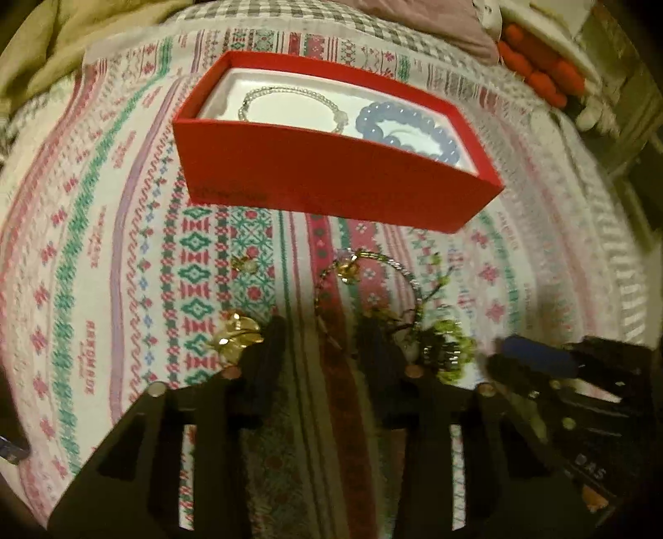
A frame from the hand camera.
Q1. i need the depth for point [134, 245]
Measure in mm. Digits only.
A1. 113

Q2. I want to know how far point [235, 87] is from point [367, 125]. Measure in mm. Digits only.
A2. 89

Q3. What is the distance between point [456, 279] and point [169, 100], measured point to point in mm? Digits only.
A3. 267

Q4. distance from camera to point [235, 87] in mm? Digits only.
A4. 132

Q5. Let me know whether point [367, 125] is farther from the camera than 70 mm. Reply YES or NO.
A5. YES.

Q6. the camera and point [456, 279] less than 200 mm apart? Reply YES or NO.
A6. YES.

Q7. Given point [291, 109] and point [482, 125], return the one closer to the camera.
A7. point [291, 109]

